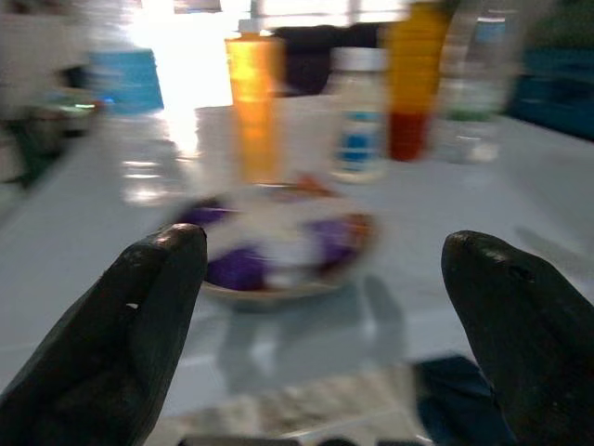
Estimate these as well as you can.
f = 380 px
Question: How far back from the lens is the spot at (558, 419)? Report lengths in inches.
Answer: Maybe 2.3in.

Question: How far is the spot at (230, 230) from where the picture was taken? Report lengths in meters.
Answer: Approximately 0.265m.

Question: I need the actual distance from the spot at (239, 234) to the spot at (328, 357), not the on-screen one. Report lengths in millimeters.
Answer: Estimated: 100mm.

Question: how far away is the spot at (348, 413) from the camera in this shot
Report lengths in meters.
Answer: Maybe 0.893m.

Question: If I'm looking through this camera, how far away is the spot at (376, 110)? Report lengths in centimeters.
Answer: Approximately 38.5cm.

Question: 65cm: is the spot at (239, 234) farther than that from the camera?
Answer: Nope.

